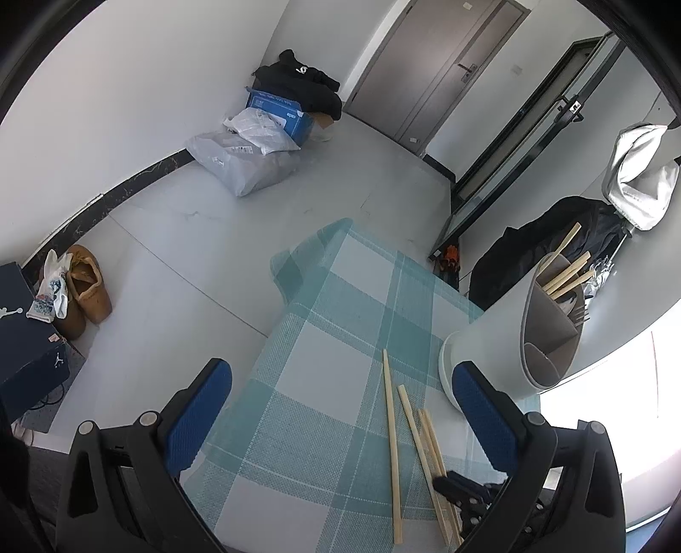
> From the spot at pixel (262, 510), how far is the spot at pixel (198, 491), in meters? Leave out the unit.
0.047
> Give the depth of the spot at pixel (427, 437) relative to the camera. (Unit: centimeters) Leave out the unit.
21.7
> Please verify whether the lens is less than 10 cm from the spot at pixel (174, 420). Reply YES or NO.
YES
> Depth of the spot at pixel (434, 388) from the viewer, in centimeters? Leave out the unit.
26.1
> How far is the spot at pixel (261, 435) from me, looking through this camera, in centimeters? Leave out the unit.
16.5
